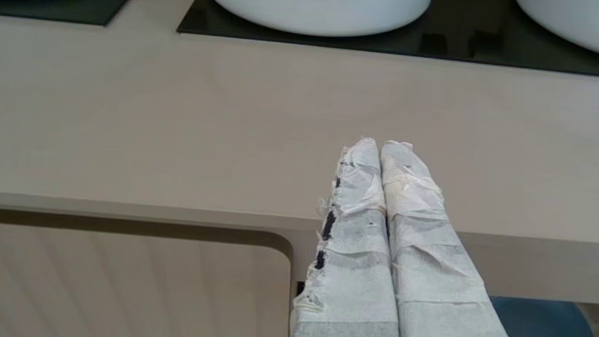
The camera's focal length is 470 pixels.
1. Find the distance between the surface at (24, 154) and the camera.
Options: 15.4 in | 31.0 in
15.4 in
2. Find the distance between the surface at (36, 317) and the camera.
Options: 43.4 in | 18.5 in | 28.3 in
18.5 in
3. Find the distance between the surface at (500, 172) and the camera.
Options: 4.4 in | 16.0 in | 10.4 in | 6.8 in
16.0 in
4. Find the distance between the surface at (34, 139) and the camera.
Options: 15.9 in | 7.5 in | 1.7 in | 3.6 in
15.9 in
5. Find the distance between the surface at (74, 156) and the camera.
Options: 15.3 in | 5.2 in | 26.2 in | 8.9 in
15.3 in
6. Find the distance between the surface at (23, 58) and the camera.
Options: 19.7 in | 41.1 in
19.7 in
